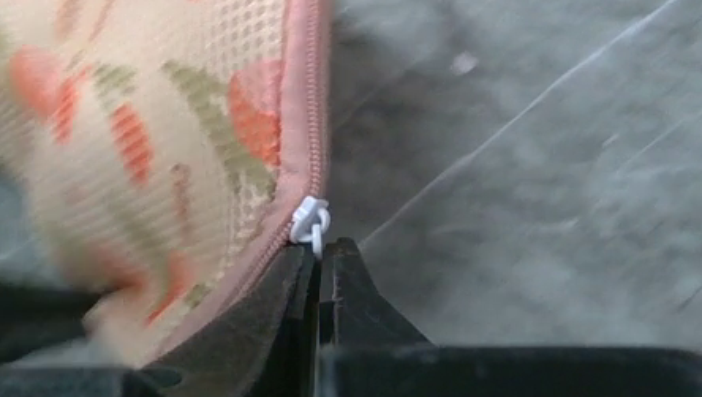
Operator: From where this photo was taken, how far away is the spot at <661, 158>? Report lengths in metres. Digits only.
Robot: 0.209
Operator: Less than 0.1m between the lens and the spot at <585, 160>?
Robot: No
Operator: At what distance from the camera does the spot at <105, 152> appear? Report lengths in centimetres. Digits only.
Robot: 18.2
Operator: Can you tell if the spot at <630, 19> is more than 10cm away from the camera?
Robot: Yes
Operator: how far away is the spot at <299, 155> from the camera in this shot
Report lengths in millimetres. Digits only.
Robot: 141
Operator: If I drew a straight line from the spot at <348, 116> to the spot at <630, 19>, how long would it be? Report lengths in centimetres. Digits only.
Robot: 10.0
